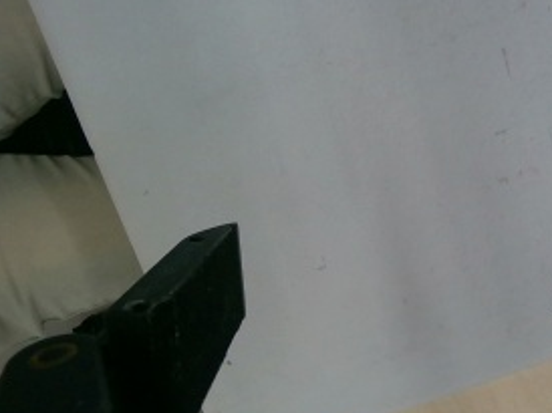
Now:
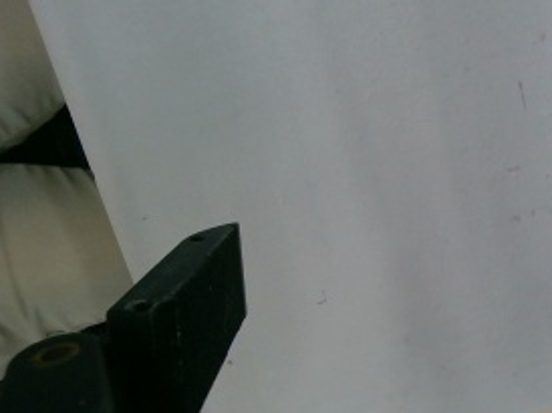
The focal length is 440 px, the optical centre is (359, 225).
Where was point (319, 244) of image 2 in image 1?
[316, 211]
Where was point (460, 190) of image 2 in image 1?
[450, 154]
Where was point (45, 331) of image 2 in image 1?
[40, 318]
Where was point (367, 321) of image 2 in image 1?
[365, 284]
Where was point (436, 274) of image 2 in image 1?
[430, 236]
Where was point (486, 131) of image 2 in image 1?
[473, 97]
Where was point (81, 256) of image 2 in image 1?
[75, 242]
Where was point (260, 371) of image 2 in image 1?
[263, 337]
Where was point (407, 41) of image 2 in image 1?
[396, 11]
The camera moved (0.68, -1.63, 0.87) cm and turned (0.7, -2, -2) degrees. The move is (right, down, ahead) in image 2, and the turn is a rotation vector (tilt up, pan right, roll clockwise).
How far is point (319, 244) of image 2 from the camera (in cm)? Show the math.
Match in image 1: (316, 211)
Lens distortion: small
Without the rotation = (316, 211) rotated by (-0.7, 2, 2) degrees = (332, 215)
Disparity in y = 215 - 244 = -29 px
Pixels from centre = 215 - 225 = -10 px
Depth = (focal length * move down - pixels from centre * move ahead) / disparity = (440 * (-1.63) - (-10) * 0.87) / (-29) = (-717.2 - (-8.7)) / (-29) = -708.5 / (-29) = 24.4 cm
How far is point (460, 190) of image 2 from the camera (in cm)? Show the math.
Match in image 1: (450, 154)
Lens distortion: small
Without the rotation = (450, 154) rotated by (-0.7, 2, 2) degrees = (468, 162)
Disparity in y = 162 - 190 = -28 px
Pixels from centre = 162 - 225 = -63 px
Depth = (focal length * move down - pixels from centre * move ahead) / disparity = (440 * (-1.63) - (-63) * 0.87) / (-28) = (-717.2 - (-54.81)) / (-28) = -662.39 / (-28) = 23.7 cm
